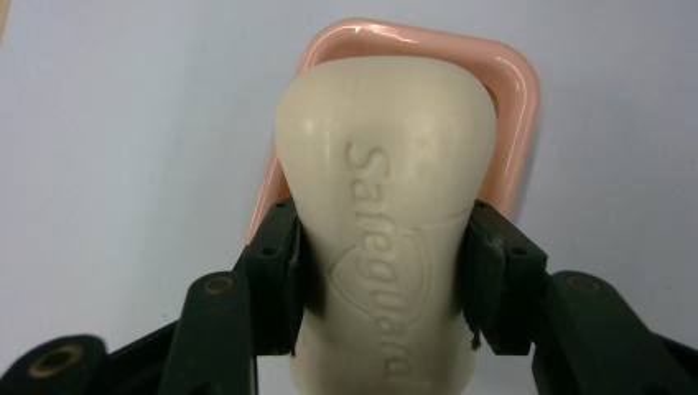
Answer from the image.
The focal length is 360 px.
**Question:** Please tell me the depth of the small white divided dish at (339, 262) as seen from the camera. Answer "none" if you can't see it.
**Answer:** none

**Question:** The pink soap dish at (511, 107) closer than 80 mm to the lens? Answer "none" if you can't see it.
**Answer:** no

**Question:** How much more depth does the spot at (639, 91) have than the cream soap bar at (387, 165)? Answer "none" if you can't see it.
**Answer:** 66 mm

